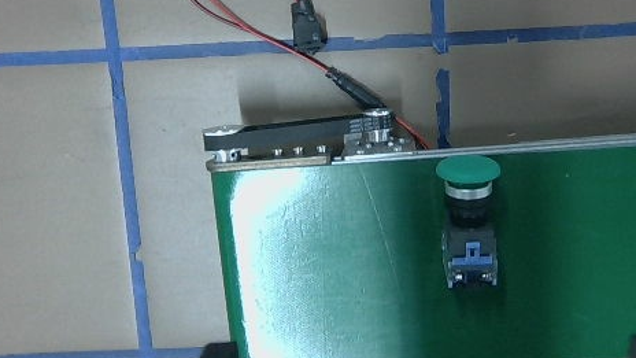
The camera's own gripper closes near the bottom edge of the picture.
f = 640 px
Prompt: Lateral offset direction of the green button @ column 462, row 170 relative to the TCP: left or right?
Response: Looks like right.

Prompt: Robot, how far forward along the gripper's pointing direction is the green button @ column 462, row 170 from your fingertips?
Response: The green button @ column 462, row 170 is 0.24 m ahead.

